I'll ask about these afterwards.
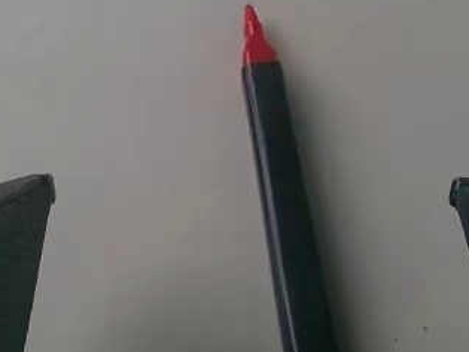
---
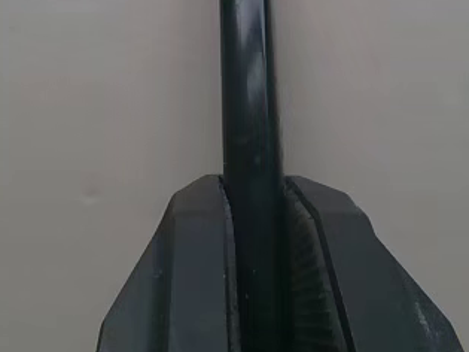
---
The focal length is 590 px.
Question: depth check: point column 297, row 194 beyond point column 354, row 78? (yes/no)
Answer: No.

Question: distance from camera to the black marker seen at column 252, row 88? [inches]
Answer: Its depth is about 4in.

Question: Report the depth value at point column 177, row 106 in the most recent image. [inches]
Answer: Estimated at 4in.

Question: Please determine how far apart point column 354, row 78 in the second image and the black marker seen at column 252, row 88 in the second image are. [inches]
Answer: About 1in apart.

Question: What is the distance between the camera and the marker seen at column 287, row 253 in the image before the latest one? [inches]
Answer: Approximately 4in.

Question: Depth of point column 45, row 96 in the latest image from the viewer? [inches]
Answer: 5in from the camera.

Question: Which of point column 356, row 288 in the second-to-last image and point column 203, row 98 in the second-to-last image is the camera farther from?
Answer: Point column 203, row 98 in the second-to-last image is further away.

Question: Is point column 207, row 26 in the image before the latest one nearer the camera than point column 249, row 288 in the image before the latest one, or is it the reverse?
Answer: The closer one is point column 249, row 288 in the image before the latest one.

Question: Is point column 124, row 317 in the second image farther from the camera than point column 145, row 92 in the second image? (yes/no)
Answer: No.

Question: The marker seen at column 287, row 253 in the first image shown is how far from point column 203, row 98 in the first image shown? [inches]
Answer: About 2in, straight-line.

